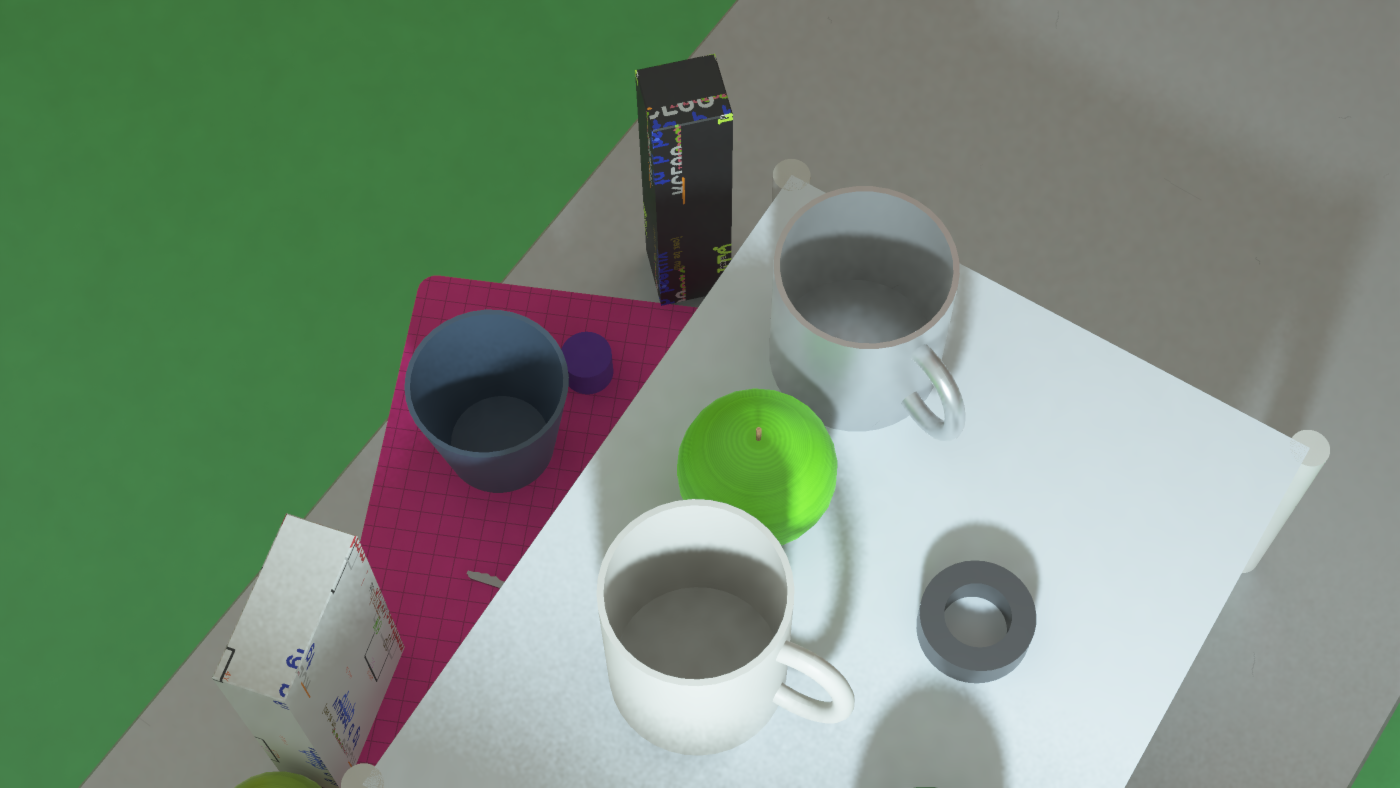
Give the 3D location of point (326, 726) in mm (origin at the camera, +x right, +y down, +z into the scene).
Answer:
(-189, 168, 1050)

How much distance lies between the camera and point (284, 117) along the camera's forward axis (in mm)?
2196

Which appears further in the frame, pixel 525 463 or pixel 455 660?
pixel 525 463

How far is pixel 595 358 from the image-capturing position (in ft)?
3.96

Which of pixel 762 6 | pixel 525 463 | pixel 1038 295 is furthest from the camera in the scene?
pixel 762 6

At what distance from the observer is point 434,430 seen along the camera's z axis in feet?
3.84

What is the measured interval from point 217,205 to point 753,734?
1334mm

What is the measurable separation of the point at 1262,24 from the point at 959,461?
46.2 centimetres

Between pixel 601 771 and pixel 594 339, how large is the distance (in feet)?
1.05

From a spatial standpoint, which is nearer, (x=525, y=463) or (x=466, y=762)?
(x=466, y=762)

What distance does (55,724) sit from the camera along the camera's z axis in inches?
75.40

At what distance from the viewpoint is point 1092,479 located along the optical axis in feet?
3.39

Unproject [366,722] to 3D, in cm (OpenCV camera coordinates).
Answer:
(-18.0, 17.8, 112.4)

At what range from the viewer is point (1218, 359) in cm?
123.1

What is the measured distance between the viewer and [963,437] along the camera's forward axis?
1044 millimetres

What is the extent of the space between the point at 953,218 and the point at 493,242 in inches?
36.71

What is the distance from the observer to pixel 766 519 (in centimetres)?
96.8

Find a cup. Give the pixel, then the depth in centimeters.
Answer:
[489, 397], 121.9 centimeters

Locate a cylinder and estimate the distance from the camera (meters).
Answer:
(588, 362), 1.207 meters
